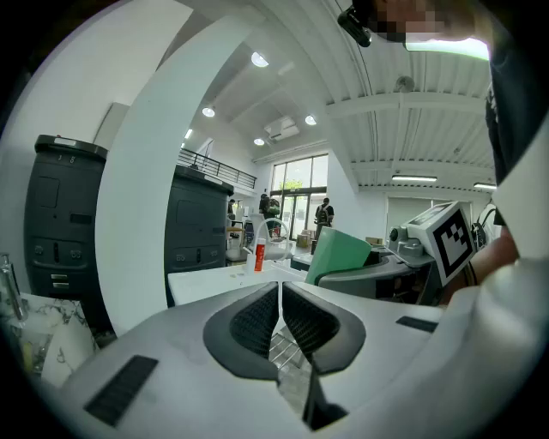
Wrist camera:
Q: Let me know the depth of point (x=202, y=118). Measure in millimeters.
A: approx. 4164 mm
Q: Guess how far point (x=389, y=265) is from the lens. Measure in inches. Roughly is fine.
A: approx. 4 in
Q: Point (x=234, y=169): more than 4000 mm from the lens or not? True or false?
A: true
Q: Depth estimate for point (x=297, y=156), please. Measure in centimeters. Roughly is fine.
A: approx. 624 cm
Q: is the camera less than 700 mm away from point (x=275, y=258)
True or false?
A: false
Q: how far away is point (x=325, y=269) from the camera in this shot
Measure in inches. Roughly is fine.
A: approx. 5 in
